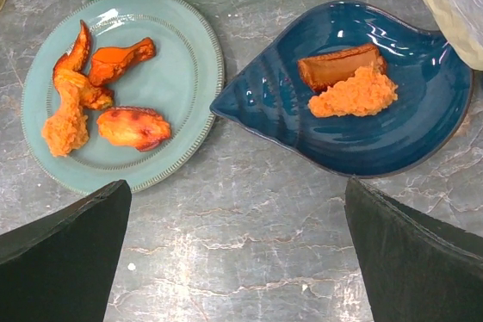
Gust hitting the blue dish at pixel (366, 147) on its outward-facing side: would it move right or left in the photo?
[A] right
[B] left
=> B
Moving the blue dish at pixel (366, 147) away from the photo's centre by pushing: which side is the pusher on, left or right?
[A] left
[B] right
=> A
